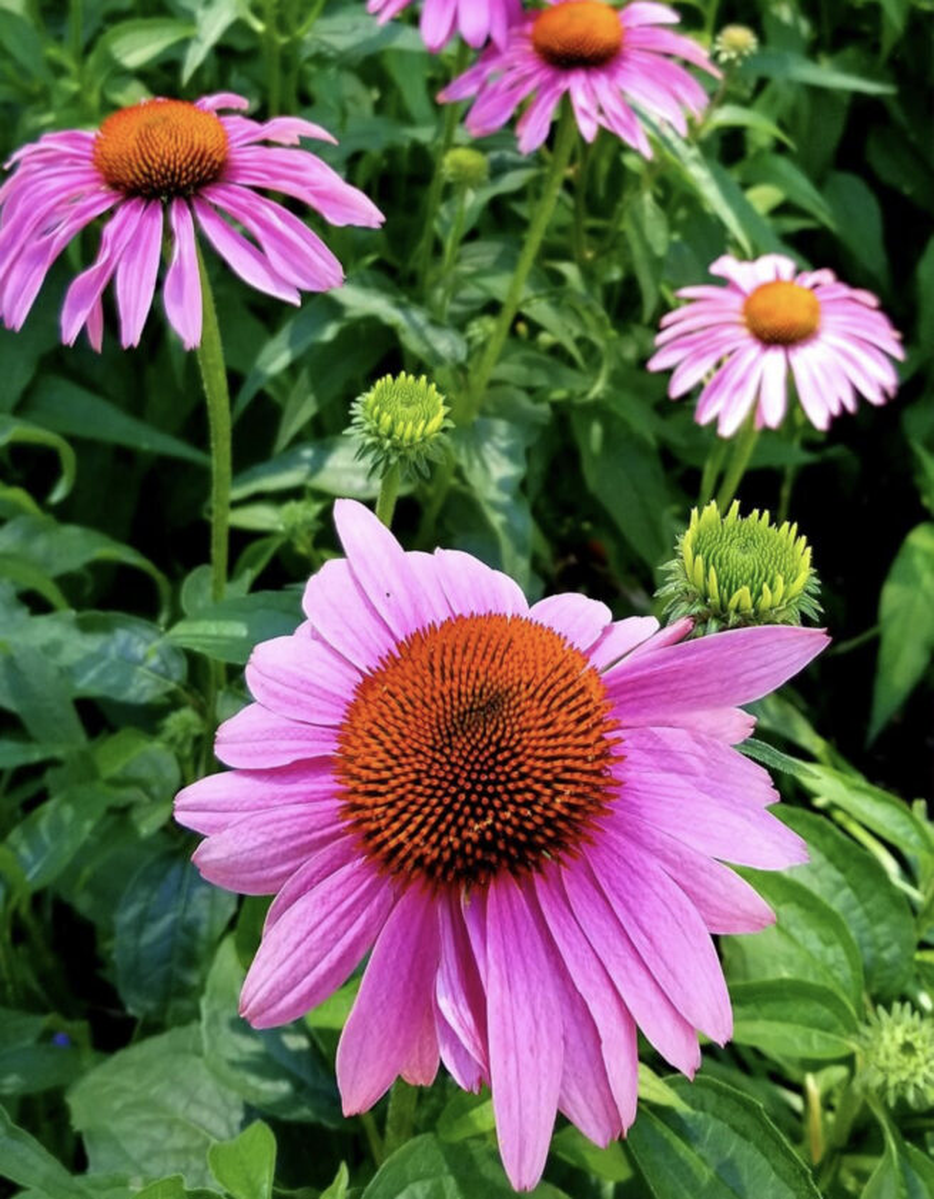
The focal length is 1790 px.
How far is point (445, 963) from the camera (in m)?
0.218
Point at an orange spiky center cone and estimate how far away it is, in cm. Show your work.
Position in the image: (475, 752)
Edges: (358, 837), (595, 669)
Apparent size = sqrt((595 - 358)**2 + (837 - 669)**2) = 291 px
Real size ~ 3.6 cm
Distance = focal length * real size / apparent size = 1790 * 3.6 / 291 = 22.1 cm
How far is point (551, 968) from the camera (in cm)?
21.8
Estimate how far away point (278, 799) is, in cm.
22.5
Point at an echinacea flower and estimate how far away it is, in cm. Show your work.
Position in the image: (495, 831)
Edges: (301, 626), (695, 1065)
Apparent size = sqrt((695 - 301)**2 + (1065 - 626)**2) = 590 px
Real size ~ 7.3 cm
Distance = focal length * real size / apparent size = 1790 * 7.3 / 590 = 22.1 cm
